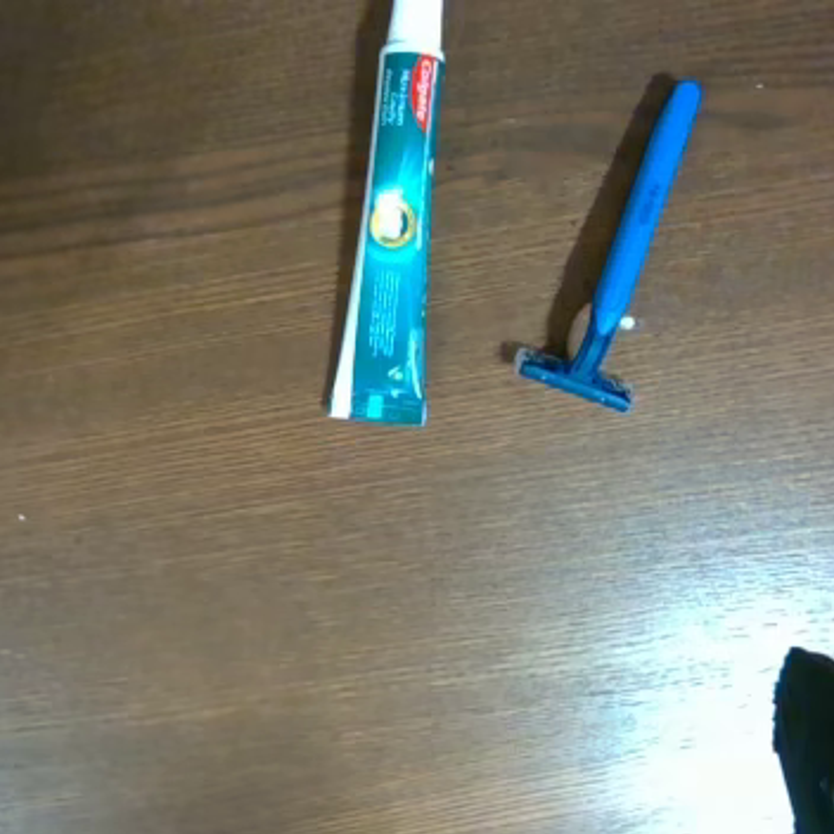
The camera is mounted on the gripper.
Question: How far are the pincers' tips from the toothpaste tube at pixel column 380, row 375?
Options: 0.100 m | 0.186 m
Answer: 0.186 m

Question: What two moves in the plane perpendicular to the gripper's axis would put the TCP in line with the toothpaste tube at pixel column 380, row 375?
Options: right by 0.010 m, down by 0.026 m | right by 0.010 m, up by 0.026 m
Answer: right by 0.010 m, down by 0.026 m

